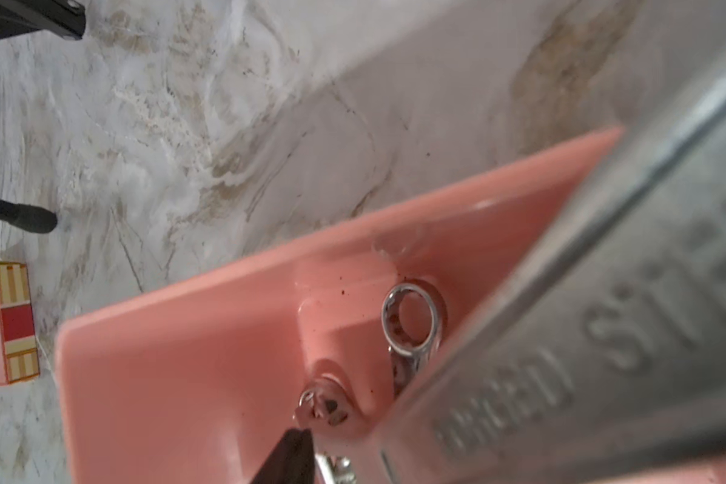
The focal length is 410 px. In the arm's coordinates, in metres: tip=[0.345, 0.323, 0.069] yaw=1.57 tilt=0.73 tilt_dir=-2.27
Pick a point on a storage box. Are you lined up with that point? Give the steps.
Storage box: pixel (2, 302)
Where the gripper would land if lowered straight down: (480, 375)
Error right in the picture ≈ -0.397 m
Error up in the picture ≈ -0.023 m, ignoring height (the point only appears above the landing spot because of the viewpoint)
Picture right, in the arm's axes = (cos(yaw), sin(yaw)) = (cos(1.57), sin(1.57)) = (0.001, 1.000)
Picture up, in the arm's axes = (-sin(yaw), cos(yaw)) = (-1.000, 0.001)
Move = error right · picture right + error up · picture up = -0.397 · (0.001, 1.000) + (-0.023) · (-1.000, 0.001) = (0.023, -0.397) m
Target = tip + move = (0.345, 0.323) + (0.023, -0.397) = (0.368, -0.074) m
Length of the move = √(0.023² + (-0.397)²) = 0.398 m
Lined up (within 0.02 m)? 0.398 ≥ 0.02, so no
